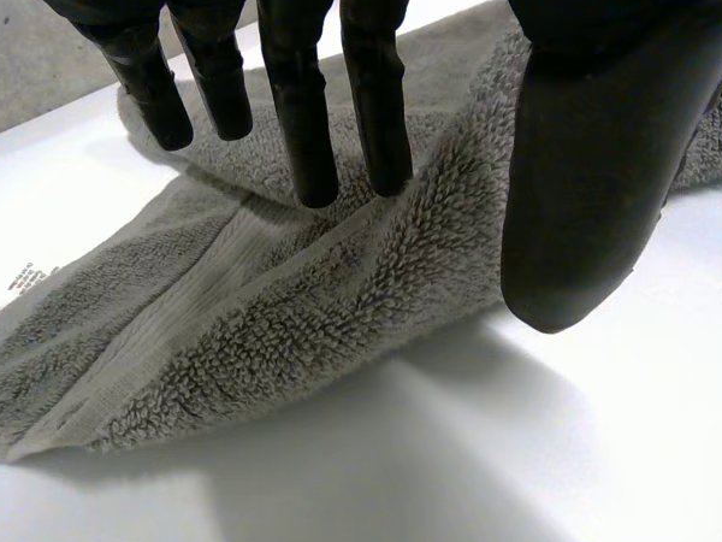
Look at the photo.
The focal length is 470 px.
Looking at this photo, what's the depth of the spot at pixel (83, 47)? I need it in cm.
59.0 cm
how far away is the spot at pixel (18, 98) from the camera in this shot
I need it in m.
0.578 m
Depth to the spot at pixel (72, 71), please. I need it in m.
0.594 m
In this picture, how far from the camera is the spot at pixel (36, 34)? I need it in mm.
562 mm
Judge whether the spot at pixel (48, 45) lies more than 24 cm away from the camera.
Yes
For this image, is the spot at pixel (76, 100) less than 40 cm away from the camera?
No
